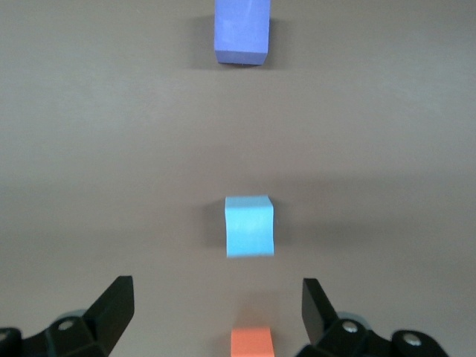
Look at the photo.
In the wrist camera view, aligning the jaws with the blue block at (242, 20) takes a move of 1.5 centimetres right and 21.6 centimetres up.
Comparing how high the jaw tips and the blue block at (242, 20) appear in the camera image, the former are lower.
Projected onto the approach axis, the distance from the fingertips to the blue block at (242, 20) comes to 17.7 centimetres.
